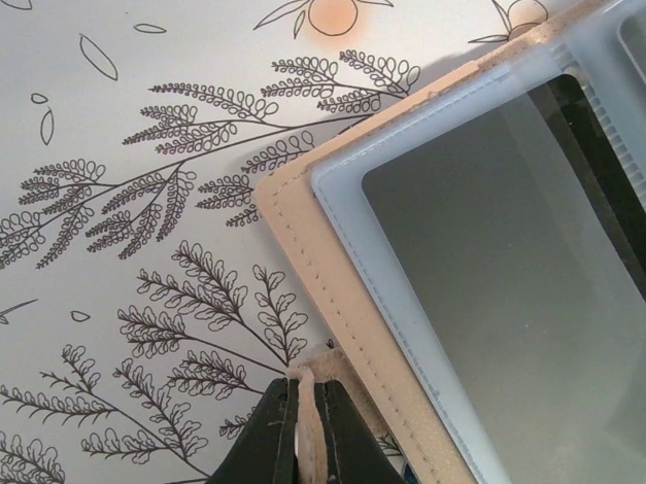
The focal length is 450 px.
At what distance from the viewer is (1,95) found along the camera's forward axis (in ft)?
0.319

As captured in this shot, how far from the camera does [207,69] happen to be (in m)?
0.101

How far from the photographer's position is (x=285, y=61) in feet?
0.338

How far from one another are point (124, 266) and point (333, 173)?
0.051 meters

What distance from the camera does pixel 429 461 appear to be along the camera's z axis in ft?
0.321

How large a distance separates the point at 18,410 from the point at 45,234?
4.0 centimetres

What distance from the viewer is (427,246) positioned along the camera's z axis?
9.7cm

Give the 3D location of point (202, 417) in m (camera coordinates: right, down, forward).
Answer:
(-0.027, 0.040, 0.099)

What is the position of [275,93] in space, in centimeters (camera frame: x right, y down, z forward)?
(-1.1, -3.4, 10.3)

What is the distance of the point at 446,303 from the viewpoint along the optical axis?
9.8 centimetres

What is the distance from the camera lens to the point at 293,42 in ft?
0.339

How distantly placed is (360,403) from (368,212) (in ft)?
0.139

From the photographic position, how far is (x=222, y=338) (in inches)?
3.94

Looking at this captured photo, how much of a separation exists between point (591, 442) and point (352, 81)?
96 mm

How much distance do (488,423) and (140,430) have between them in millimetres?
77

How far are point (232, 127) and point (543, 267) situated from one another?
2.98 inches

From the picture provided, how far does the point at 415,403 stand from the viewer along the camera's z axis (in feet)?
0.319

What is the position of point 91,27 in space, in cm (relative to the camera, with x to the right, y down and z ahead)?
(-5.4, -5.0, 9.9)
